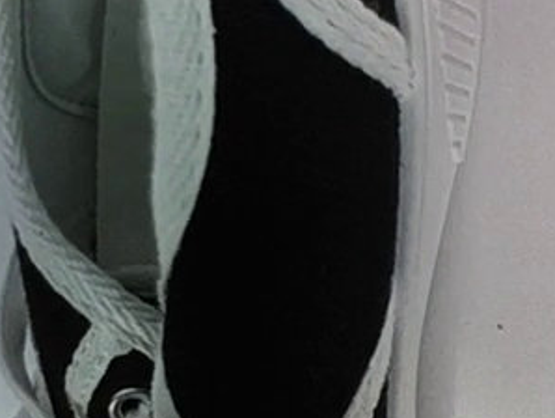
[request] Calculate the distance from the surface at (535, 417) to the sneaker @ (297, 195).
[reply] 8.2cm
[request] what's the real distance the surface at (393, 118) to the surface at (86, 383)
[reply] 6.7cm
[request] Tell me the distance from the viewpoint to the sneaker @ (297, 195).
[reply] 8.0cm
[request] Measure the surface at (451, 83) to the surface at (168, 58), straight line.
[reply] 5.7cm
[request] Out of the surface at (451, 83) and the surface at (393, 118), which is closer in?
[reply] the surface at (393, 118)
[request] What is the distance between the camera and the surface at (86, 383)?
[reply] 10.4cm
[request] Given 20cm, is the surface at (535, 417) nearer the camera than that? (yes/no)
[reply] yes
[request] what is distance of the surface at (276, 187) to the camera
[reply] 7.9cm
